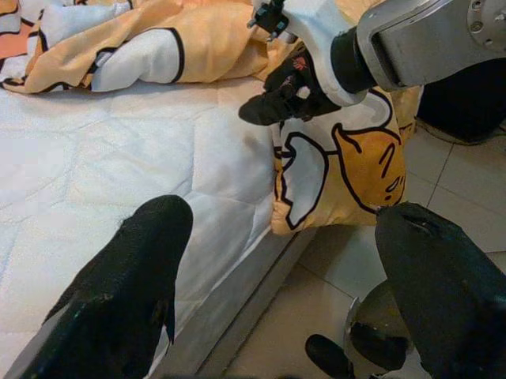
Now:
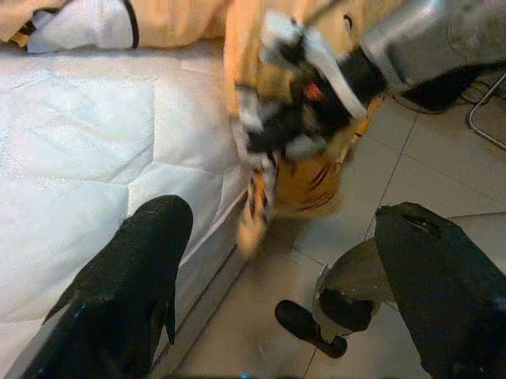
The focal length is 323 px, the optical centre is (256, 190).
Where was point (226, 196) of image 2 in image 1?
[257, 225]
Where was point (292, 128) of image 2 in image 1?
moved
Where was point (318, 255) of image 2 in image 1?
[350, 288]
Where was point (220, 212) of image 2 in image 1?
[251, 240]
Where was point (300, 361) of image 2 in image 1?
out of view
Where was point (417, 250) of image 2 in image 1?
on the gripper
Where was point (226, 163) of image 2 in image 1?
[258, 194]
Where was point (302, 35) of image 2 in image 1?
moved
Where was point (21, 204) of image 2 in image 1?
[79, 228]
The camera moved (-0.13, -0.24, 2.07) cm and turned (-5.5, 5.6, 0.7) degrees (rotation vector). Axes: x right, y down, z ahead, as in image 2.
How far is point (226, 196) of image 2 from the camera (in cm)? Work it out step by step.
Match in image 1: (257, 225)
Lens distortion: small
Without the rotation = (257, 225) rotated by (5.5, -5.6, -0.7) degrees = (226, 194)
Shift in y = 194 - 196 = -2 px, too small to triangulate
Depth: about 37.8 cm
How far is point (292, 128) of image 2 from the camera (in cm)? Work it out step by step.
Match in image 1: it moved, so can't triangulate
Depth: about 29.6 cm
